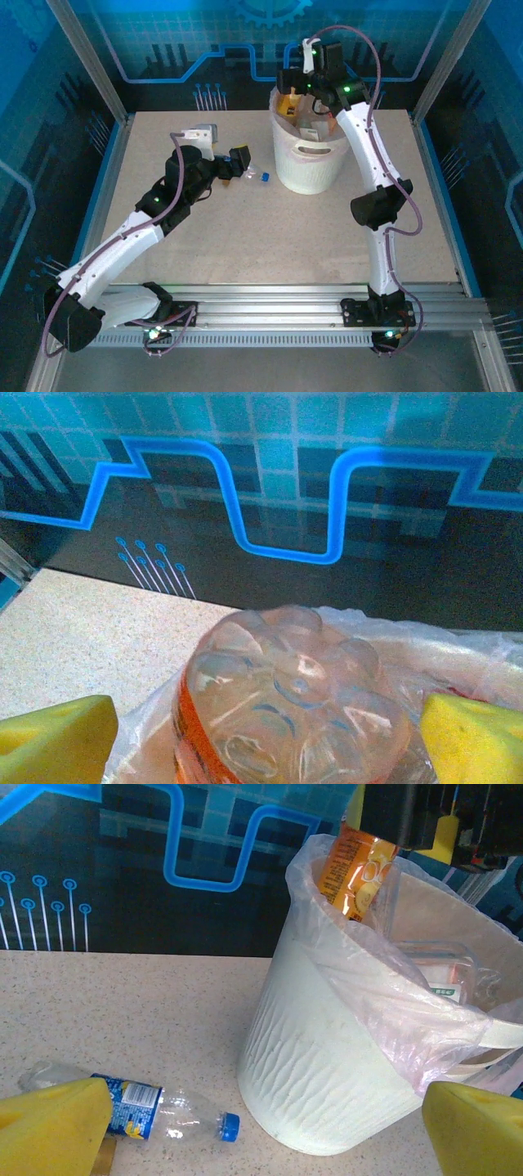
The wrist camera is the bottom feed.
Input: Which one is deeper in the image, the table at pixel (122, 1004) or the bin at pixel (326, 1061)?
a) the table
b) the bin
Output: a
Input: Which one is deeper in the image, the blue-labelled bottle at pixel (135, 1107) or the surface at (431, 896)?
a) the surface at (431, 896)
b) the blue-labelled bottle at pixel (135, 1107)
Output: a
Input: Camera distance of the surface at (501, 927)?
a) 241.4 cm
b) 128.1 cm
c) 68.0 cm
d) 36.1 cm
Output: d
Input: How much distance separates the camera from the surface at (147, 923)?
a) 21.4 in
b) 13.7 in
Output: a
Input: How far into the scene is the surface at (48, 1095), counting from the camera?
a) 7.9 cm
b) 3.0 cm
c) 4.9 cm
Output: a
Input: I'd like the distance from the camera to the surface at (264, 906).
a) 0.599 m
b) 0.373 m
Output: a
